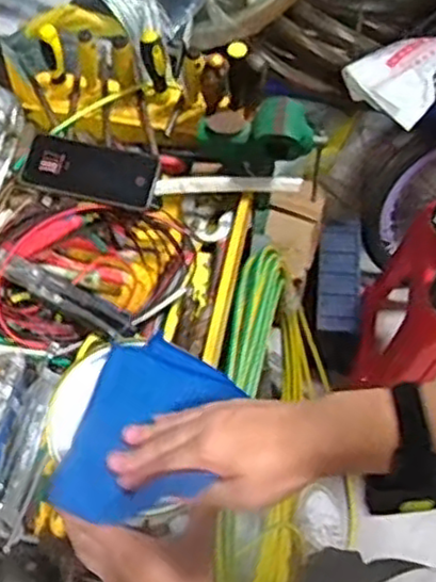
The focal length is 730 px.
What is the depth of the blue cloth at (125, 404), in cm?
59.2
